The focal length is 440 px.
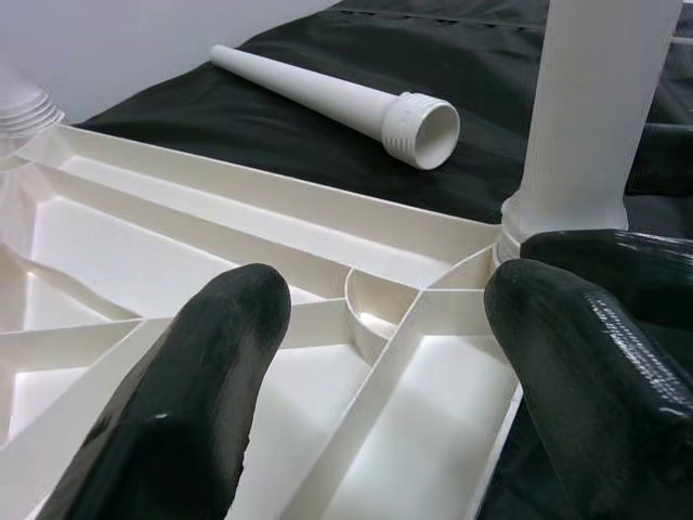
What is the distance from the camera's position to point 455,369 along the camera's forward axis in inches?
6.77

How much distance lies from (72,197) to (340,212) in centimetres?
19.6

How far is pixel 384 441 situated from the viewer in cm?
15.6

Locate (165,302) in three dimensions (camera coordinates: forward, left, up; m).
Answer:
(0.225, 0.095, -0.022)

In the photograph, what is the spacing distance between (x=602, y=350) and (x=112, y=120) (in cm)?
44.5

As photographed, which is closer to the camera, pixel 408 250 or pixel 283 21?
pixel 408 250

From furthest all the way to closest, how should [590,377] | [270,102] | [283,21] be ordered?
[283,21] → [270,102] → [590,377]

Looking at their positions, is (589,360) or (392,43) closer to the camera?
(589,360)

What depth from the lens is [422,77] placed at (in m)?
0.382

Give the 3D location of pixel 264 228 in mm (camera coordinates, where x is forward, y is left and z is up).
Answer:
(254, 50, 18)

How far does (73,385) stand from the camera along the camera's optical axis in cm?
16.9

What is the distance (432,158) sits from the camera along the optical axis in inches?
11.26

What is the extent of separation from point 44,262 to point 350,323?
19.7cm

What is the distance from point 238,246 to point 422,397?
124 millimetres

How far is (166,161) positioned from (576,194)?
249 millimetres

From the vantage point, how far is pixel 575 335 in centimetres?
6.7

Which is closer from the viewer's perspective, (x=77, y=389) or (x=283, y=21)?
(x=77, y=389)

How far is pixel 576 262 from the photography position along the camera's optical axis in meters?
0.142

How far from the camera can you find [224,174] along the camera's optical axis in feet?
0.893

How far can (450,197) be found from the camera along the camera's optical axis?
263 millimetres

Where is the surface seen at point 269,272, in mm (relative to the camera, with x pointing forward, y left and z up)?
(98, 18, -3)

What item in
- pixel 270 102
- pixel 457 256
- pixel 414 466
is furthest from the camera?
pixel 270 102

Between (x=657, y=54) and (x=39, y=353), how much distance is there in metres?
0.264
